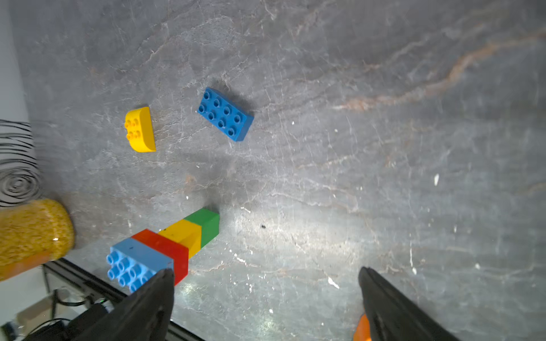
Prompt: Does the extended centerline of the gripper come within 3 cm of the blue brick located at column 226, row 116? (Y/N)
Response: N.

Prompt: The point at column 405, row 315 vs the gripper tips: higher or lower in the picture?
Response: Lower.

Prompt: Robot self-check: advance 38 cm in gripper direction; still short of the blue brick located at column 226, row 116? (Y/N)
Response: N.

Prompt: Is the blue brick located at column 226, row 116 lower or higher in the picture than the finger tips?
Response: Higher.

